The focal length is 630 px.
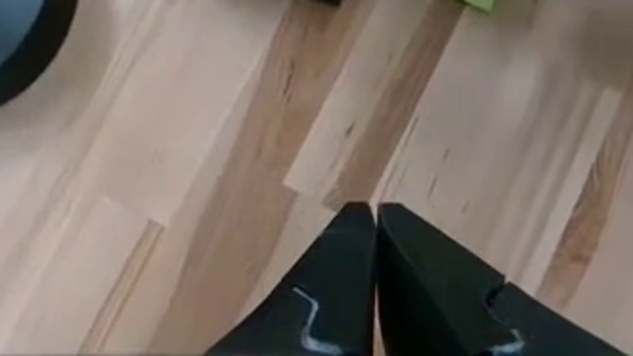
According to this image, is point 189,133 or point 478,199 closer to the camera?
point 478,199

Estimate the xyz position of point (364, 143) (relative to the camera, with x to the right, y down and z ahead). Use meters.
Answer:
(0.024, -0.018, 0.316)

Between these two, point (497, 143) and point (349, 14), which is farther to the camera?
point (349, 14)

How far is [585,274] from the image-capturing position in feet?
0.93

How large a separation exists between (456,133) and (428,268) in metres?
0.24

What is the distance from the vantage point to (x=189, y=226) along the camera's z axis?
32.7 centimetres

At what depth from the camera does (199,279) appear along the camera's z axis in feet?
1.05

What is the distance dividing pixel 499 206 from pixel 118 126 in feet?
0.68

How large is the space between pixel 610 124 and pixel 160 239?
0.759ft

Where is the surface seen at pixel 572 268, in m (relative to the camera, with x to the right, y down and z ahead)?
(0.117, 0.041, 0.286)

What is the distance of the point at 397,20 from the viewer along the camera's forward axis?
32.4 centimetres

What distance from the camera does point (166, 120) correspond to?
0.34 metres

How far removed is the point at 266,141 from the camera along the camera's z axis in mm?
327

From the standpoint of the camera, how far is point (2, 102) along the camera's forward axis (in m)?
0.36

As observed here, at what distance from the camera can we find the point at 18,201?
1.150 feet

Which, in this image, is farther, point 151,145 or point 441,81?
point 151,145

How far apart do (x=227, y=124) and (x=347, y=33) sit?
80mm

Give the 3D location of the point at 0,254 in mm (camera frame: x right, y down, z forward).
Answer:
(-173, 42, 347)

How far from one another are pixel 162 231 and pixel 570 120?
213mm

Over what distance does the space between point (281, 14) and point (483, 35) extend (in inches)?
4.30

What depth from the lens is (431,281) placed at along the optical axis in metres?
0.07
